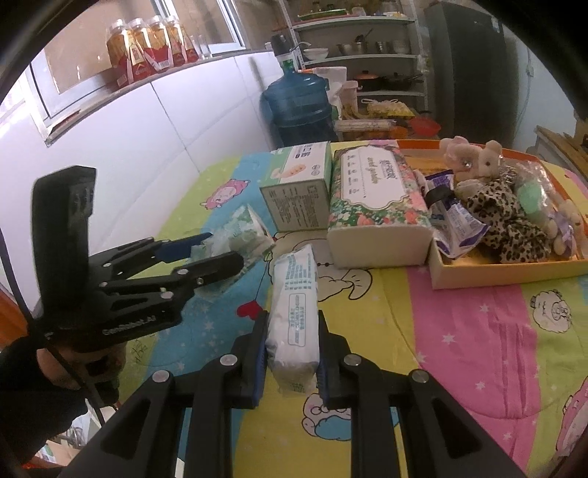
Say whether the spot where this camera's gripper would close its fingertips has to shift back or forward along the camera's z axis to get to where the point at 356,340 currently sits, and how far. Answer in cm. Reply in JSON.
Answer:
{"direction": "forward", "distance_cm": 3.4}

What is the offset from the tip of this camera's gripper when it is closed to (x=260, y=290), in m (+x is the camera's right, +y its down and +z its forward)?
(-0.032, -0.004, 0.089)

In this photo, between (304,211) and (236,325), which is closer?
(236,325)

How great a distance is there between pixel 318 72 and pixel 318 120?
1.443 feet

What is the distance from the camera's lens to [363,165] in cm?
20.1

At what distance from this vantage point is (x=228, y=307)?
0.21 metres

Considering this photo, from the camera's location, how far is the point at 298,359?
8.4cm

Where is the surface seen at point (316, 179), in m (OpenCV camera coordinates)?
(0.023, -0.070, 0.195)

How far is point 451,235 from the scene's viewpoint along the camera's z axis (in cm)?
16.9

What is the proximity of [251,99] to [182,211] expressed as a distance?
2.011 feet

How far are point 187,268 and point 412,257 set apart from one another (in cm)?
17.7

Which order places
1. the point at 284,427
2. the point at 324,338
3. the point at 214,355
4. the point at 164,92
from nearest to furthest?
the point at 324,338 → the point at 284,427 → the point at 214,355 → the point at 164,92

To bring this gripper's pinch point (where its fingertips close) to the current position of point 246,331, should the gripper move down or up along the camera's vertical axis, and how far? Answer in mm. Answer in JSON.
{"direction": "down", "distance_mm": 31}

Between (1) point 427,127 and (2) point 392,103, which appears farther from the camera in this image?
(2) point 392,103

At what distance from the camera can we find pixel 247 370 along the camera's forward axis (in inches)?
2.90

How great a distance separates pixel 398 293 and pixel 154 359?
0.840 ft

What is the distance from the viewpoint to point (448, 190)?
17.0 cm

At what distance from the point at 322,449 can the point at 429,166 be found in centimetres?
35.4

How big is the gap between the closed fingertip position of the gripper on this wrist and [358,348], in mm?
67

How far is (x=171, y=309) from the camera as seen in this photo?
0.359 feet

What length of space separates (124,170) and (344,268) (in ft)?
1.28

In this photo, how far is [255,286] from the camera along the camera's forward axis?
222mm

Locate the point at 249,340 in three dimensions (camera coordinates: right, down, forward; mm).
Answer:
(-18, 35, 90)

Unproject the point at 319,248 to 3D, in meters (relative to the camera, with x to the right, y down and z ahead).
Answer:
(0.029, -0.008, 0.228)

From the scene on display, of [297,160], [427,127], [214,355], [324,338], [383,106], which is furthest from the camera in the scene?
[383,106]

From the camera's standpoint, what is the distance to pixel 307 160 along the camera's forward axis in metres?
0.22

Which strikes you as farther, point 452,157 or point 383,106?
point 383,106
